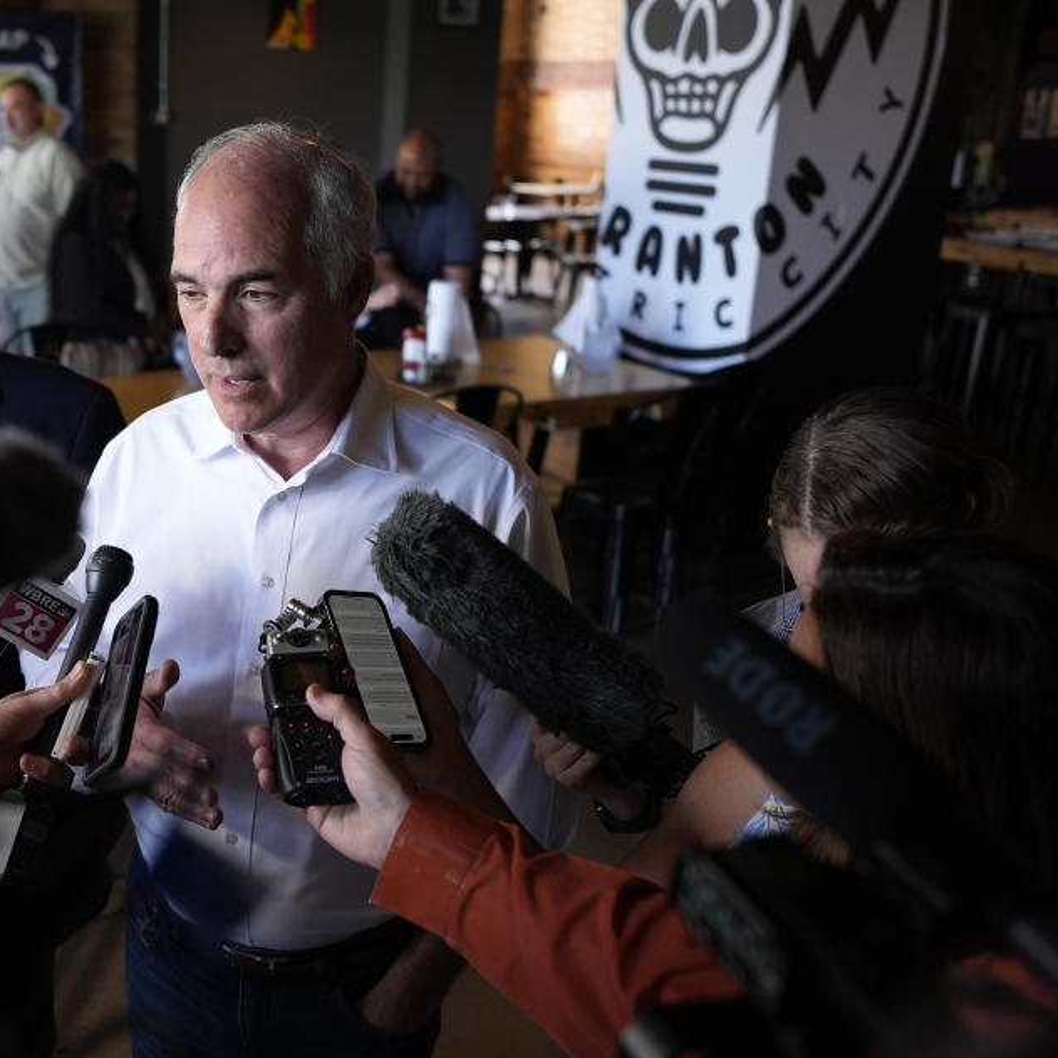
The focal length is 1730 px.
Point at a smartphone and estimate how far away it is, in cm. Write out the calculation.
Location: (119, 689)
Edges: (93, 783), (145, 596)
Apparent span = sqrt((145 - 93)**2 + (783 - 596)**2) = 194 px
True span ~ 13.7 cm
Distance from the camera = focal length * true span / apparent span = 1730 * 13.7 / 194 = 122.2 cm
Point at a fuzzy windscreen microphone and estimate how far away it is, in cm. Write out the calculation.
Location: (529, 639)
Edges: (388, 518), (686, 777)
Apparent span = sqrt((686 - 388)**2 + (777 - 518)**2) = 395 px
True span ~ 27.3 cm
Distance from the camera = focal length * true span / apparent span = 1730 * 27.3 / 395 = 119.6 cm
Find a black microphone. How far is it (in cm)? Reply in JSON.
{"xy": [32, 792], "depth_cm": 130.8}
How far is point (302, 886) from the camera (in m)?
1.354
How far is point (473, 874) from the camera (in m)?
1.012
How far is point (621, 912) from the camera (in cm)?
96.1
